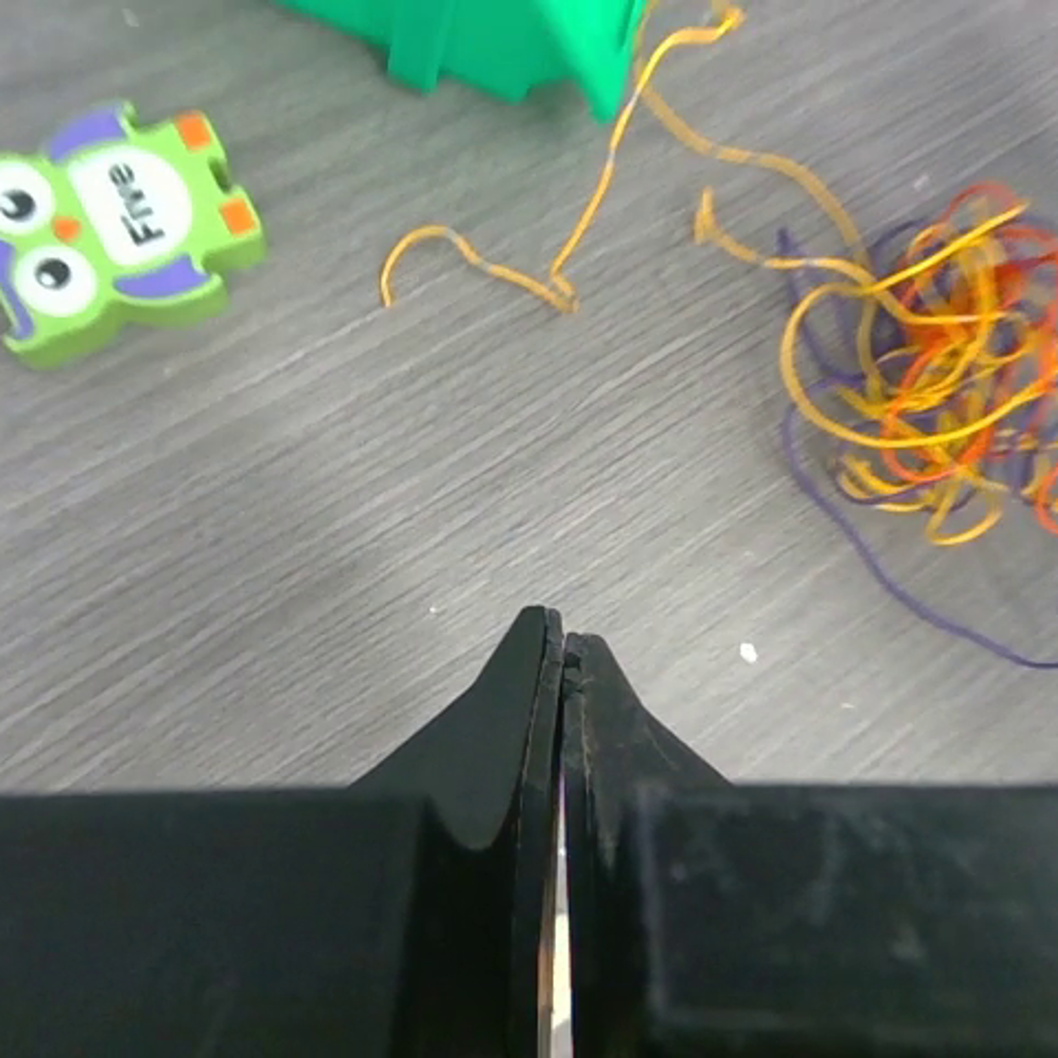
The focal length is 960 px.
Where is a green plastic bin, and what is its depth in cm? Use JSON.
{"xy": [512, 45], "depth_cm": 25.8}
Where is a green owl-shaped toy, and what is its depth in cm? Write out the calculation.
Location: (109, 225)
Edges: (62, 127), (139, 322)
Apparent size = sqrt((139 - 62)**2 + (322 - 127)**2) = 210 px
Actual size ~ 5.2 cm
Distance from the camera = focal length * actual size / apparent size = 960 * 5.2 / 210 = 23.8 cm
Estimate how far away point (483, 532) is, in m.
0.274
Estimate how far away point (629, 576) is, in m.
0.284
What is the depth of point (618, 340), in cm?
29.1
